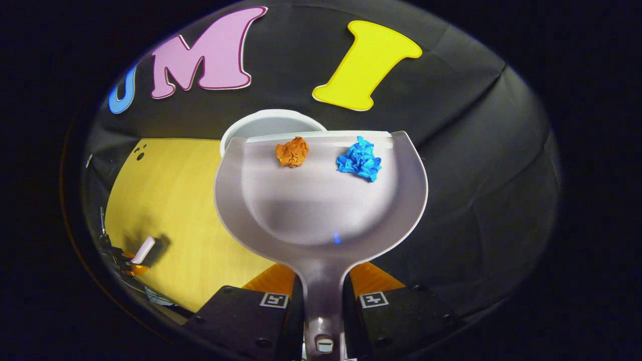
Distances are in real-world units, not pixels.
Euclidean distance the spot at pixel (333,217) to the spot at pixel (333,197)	2.3 cm
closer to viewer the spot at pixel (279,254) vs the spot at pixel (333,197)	the spot at pixel (279,254)
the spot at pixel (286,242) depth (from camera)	14.1 cm
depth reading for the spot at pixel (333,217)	15.6 cm
